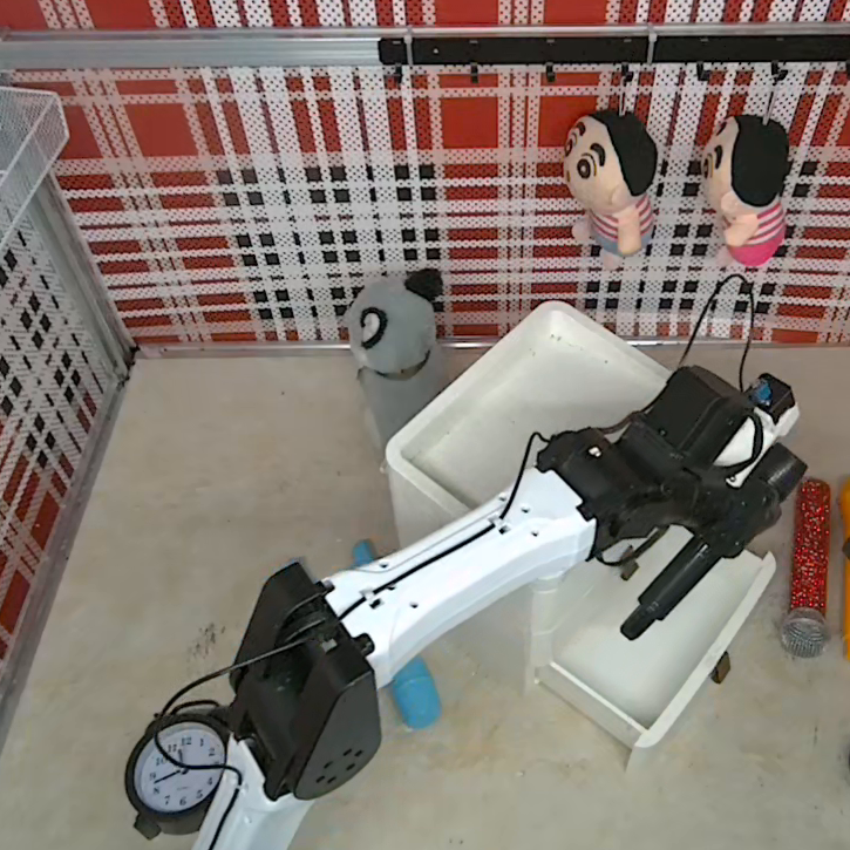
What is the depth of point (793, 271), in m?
1.202
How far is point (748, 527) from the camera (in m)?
0.701
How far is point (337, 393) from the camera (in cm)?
119.1
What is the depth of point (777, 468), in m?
0.773
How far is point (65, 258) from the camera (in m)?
1.098
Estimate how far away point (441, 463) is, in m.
0.804
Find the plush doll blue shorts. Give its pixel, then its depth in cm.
(611, 157), 93.0 cm
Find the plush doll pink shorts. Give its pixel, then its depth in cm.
(747, 163), 95.6 cm
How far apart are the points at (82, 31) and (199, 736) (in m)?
0.746
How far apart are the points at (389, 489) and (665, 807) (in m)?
0.418
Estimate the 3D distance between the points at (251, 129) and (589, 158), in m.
0.401
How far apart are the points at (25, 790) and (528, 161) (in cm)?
87.5
